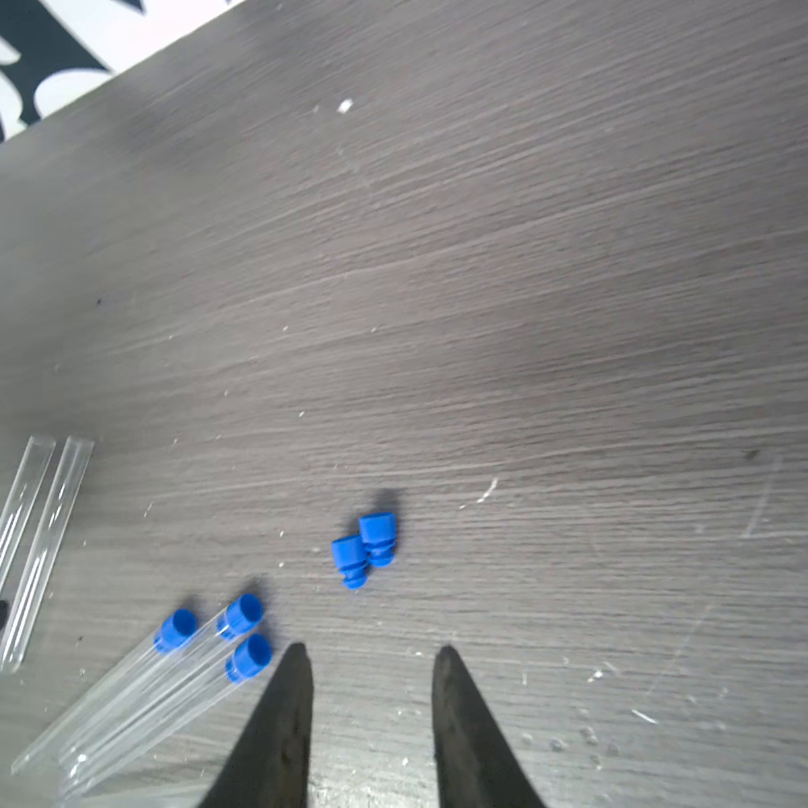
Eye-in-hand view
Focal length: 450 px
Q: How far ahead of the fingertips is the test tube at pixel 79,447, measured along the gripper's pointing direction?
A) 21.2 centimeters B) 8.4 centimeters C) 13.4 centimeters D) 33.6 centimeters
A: A)
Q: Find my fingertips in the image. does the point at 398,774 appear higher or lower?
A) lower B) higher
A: A)
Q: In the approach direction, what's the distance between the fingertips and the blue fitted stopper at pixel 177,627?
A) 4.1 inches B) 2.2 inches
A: A)
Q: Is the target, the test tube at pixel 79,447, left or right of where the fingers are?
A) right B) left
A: B)
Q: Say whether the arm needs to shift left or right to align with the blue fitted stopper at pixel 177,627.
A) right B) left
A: B)
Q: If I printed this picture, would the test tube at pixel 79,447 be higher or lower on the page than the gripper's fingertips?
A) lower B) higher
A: B)
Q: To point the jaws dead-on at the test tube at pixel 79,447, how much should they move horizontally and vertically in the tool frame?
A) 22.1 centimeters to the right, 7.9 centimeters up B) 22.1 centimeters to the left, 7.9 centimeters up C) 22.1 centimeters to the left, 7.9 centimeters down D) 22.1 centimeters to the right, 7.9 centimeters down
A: C)
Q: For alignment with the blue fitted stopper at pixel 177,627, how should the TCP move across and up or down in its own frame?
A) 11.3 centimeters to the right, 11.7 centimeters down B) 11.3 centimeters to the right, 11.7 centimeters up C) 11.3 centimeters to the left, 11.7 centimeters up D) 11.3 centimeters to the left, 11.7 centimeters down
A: D)
